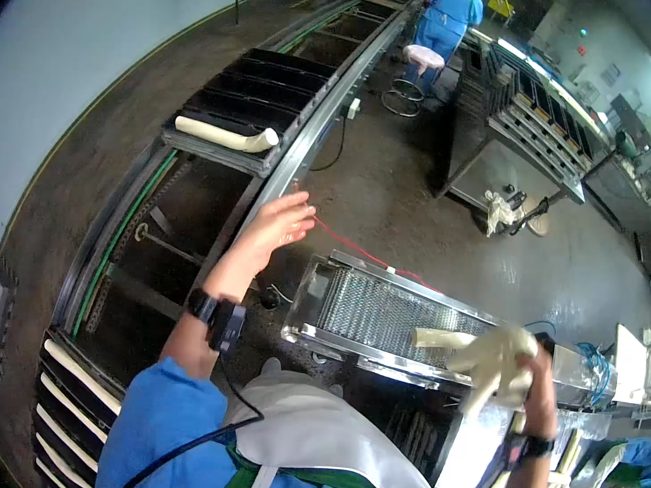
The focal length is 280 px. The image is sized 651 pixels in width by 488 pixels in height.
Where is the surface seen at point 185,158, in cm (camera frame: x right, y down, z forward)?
(-53.9, -33.1, 91.5)

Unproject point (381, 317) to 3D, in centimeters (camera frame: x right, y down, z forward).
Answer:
(13.9, 18.7, 66.5)

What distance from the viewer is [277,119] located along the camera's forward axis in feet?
2.470

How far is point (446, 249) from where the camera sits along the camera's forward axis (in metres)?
1.818

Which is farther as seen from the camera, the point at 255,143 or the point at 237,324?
the point at 255,143

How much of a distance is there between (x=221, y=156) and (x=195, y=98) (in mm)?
339

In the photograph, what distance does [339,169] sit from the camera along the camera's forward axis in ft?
6.103

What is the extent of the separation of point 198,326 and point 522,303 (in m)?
2.338

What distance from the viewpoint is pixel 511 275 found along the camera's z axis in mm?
1823

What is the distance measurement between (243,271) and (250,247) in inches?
1.36

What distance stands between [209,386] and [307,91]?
33.91 inches

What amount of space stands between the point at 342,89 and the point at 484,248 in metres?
1.581

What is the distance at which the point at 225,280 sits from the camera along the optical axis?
0.343 meters

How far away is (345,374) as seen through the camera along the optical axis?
4.526 ft

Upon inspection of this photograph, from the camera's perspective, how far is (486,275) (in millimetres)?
1804

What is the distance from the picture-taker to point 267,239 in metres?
0.370

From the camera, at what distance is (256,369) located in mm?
1234

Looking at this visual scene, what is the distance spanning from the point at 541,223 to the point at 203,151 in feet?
9.147

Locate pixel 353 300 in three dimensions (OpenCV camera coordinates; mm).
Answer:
(70, 142, 677)
